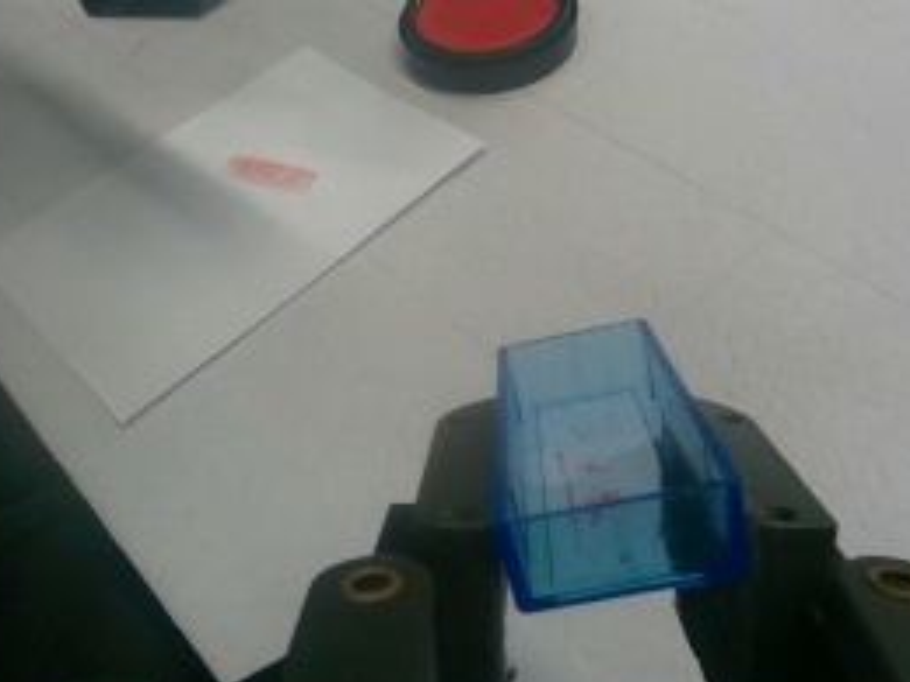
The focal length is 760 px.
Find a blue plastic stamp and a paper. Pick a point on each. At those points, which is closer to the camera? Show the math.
Blue plastic stamp: pixel (649, 547), depth ~ 7.6 cm
Paper: pixel (152, 267), depth ~ 25.0 cm
Comparison: 7.6 < 25.0
Closer: blue plastic stamp
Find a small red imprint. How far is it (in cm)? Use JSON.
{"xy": [257, 169], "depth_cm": 27.1}
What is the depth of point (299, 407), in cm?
21.6
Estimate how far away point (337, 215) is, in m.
0.255
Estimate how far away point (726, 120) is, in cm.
26.4
